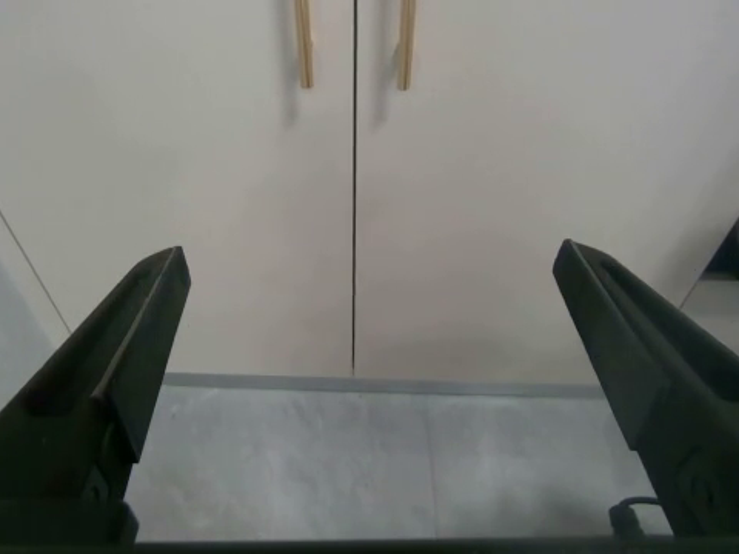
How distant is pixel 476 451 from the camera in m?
0.748

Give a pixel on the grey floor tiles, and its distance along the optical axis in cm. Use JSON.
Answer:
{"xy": [308, 460], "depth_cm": 72.4}

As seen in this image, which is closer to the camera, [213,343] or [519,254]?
[519,254]

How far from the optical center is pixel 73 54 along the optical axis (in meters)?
0.404

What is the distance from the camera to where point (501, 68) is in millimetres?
416

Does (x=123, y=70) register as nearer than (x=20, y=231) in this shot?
Yes

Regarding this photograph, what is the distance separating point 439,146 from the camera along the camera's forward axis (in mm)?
465

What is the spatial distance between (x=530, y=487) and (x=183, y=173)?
0.612 metres

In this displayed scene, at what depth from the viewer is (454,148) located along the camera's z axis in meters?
0.466

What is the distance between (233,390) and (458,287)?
427 mm

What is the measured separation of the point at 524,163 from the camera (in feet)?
1.568

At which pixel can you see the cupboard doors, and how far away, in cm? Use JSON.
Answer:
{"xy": [354, 183], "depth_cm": 49.6}

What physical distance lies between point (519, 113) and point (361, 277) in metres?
0.241

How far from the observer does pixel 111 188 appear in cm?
49.4

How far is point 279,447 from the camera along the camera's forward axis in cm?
73.7

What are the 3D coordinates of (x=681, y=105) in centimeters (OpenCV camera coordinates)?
(25.9, -14.3, 43.8)

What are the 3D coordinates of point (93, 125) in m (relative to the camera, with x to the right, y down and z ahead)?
(-0.255, -0.140, 0.448)

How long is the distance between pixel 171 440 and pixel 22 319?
0.273 m

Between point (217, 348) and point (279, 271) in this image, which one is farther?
point (217, 348)
